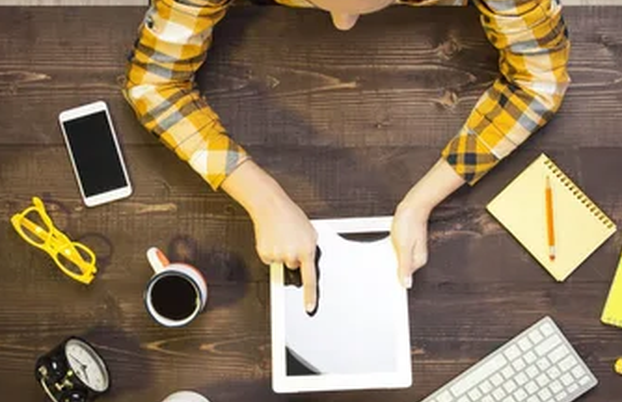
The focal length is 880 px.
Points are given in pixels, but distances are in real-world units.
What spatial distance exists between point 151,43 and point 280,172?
0.90 feet

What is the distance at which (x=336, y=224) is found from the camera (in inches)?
53.2

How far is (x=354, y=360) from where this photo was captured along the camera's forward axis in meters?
1.33

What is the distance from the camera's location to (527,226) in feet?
4.46

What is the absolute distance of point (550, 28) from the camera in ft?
4.10

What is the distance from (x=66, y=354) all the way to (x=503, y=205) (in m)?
0.71

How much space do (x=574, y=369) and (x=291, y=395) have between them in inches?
17.2

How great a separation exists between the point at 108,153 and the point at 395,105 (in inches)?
17.6

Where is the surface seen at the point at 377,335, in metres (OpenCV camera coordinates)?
(0.10, 0.20, 1.33)

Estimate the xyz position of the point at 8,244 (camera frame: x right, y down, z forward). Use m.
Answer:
(-0.47, 0.07, 1.36)

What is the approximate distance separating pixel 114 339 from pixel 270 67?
1.59ft

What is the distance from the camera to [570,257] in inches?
53.4

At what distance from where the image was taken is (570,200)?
136 cm

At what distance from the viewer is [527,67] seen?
128cm

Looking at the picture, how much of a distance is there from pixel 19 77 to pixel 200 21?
32cm

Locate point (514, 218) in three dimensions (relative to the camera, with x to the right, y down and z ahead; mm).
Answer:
(313, 27, 1358)

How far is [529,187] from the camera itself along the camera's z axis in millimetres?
1358

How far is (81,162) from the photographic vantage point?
1352 mm
